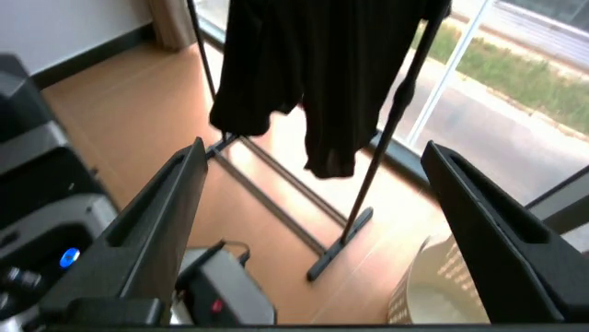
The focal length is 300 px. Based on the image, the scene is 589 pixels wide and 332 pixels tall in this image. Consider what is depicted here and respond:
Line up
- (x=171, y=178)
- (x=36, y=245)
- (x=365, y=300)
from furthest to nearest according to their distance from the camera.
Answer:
(x=365, y=300) > (x=36, y=245) > (x=171, y=178)

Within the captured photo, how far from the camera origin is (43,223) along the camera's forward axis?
0.323 meters

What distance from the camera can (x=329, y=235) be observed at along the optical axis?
1210 mm

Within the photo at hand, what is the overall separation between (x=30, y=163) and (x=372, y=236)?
111.0cm

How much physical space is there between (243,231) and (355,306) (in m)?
0.509

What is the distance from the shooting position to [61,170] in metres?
0.368

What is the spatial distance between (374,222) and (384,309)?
333 mm

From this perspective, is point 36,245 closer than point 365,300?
Yes

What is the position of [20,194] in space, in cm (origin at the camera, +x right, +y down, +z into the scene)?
(-32.4, 3.3, 34.8)

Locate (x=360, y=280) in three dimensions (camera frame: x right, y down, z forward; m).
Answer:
(0.252, 0.431, 1.117)

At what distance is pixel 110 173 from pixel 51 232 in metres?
1.108

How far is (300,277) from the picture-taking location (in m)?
1.112

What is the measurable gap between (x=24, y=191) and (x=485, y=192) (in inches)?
18.15

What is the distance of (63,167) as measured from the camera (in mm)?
370

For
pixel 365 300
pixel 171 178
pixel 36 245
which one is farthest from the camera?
pixel 365 300

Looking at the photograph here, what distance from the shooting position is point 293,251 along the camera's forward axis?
1.163 m

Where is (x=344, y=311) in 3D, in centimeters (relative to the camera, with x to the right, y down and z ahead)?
(18.4, 51.8, 105.8)

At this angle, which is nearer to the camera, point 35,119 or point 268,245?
point 35,119

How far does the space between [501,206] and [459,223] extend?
0.054 ft

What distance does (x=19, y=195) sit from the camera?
0.347m

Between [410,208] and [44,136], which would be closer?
[44,136]

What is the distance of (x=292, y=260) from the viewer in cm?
114.4

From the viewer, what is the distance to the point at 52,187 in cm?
35.9
